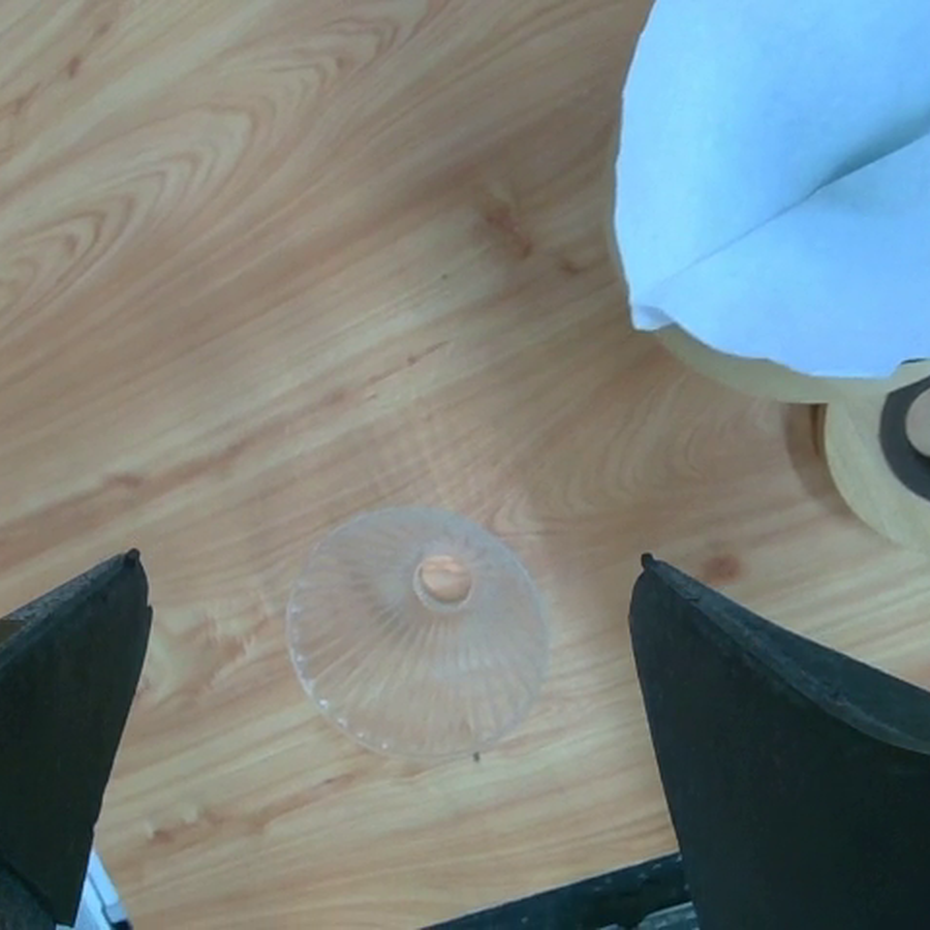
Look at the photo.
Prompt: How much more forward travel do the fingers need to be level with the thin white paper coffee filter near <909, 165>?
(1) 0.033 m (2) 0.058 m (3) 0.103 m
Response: 3

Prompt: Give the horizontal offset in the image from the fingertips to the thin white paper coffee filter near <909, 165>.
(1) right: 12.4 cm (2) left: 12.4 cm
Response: 1

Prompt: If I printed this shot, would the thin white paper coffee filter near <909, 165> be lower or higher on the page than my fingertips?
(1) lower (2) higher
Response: 2

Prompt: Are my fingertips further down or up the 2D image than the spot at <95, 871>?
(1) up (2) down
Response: 1

